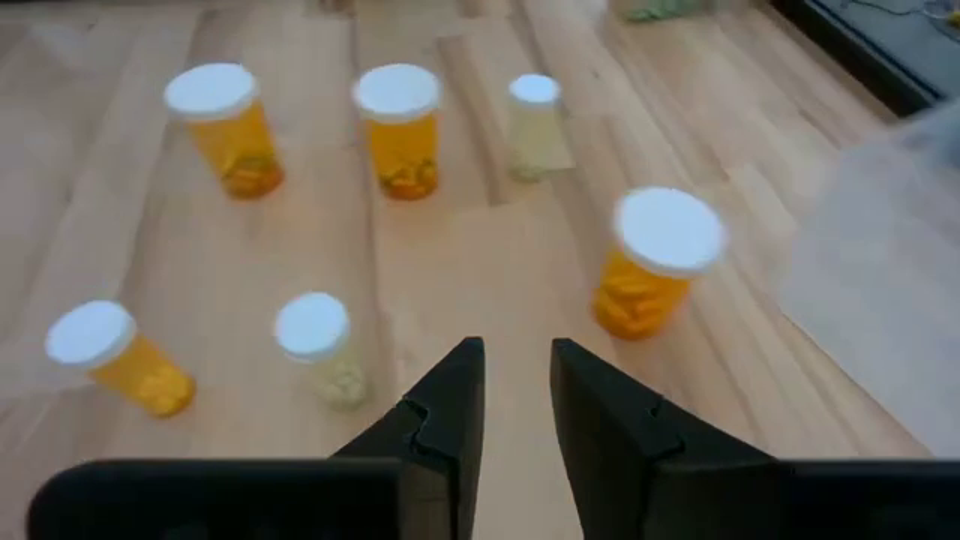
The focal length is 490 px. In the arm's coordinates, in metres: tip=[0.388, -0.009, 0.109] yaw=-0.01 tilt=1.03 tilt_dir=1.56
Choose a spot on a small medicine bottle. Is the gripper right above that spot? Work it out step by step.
Small medicine bottle: pixel (98, 344)
Spot straight below the gripper: (502, 495)
Gap right in the image ≈ -0.148 m
Gap up in the image ≈ 0.035 m
Image right, in the arm's axes = (cos(yaw), sin(yaw)) = (cos(-0.01), sin(-0.01)) = (1.000, -0.010)
Image up, in the arm's axes = (-sin(yaw), cos(yaw)) = (0.010, 1.000)
Move = gap right * image right + gap up * image up = -0.148 * (1.000, -0.010) + 0.035 * (0.010, 1.000) = (-0.148, 0.036) m
Goal = tip + move = (0.388, -0.009) + (-0.148, 0.036) = (0.240, 0.027) m
Length of the move = sqrt((-0.148)^2 + 0.036^2) = 0.152 m
Lined up (within 0.02 m)? 0.152 >= 0.02, so no
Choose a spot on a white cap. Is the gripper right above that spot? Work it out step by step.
White cap: pixel (671, 231)
Spot straight below the gripper: (502, 495)
Gap right in the image ≈ 0.069 m
Gap up in the image ≈ 0.087 m
Image right, in the arm's axes = (cos(yaw), sin(yaw)) = (cos(-0.01), sin(-0.01)) = (1.000, -0.010)
Image up, in the arm's axes = (-sin(yaw), cos(yaw)) = (0.010, 1.000)
Move = gap right * image right + gap up * image up = 0.069 * (1.000, -0.010) + 0.087 * (0.010, 1.000) = (0.070, 0.086) m
Goal = tip + move = (0.388, -0.009) + (0.070, 0.086) = (0.458, 0.077) m
Length of the move = sqrt(0.070^2 + 0.086^2) = 0.111 m
Lined up (within 0.02 m)? 0.111 >= 0.02, so no
